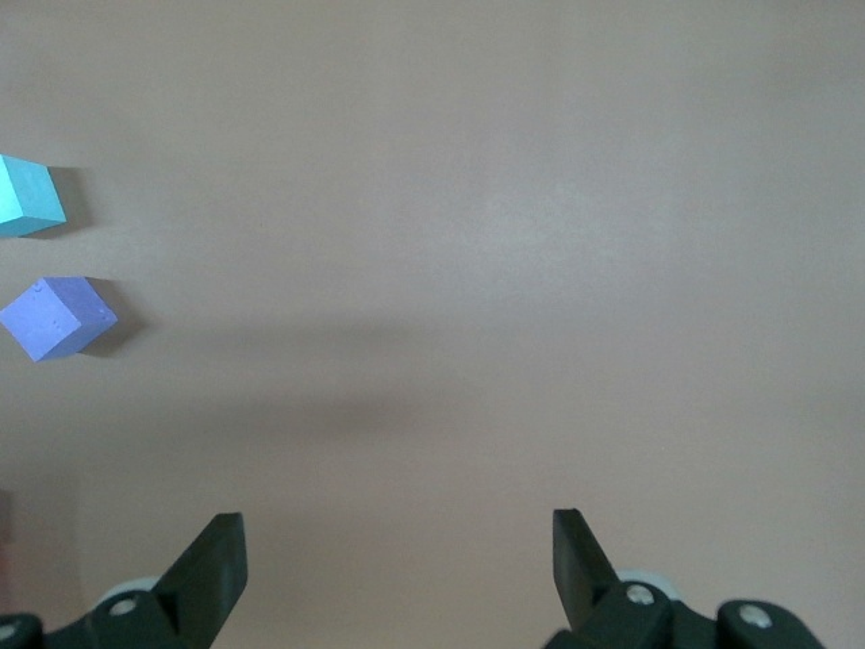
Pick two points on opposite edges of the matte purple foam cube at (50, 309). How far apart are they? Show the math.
Physical span ≈ 8.0 cm
Endpoints: (31, 285), (82, 349)
Span in pixels = √((82 - 31)² + (349 - 285)²) = 82 px
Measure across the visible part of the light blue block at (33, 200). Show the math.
Physical span ≈ 6.9 cm
Endpoints: (33, 162), (33, 231)
Span in pixels = 231 - 162 = 69 px
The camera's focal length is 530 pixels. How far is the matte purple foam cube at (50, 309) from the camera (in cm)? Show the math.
Depth = focal length × physical span / span in pixels = 530 × 8.0 / 82 = 51.7 cm
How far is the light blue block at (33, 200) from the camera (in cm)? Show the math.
Depth = focal length × physical span / span in pixels = 530 × 6.9 / 69 = 53.0 cm
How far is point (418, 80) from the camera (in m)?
0.537
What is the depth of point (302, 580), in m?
0.594
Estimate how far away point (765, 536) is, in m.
0.580
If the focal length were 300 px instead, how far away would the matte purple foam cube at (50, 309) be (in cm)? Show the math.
Depth = focal length × physical span / span in pixels = 300 × 8.0 / 82 = 29.3 cm
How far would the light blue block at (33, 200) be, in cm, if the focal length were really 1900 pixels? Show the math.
Depth = focal length × physical span / span in pixels = 1900 × 6.9 / 69 = 190.0 cm
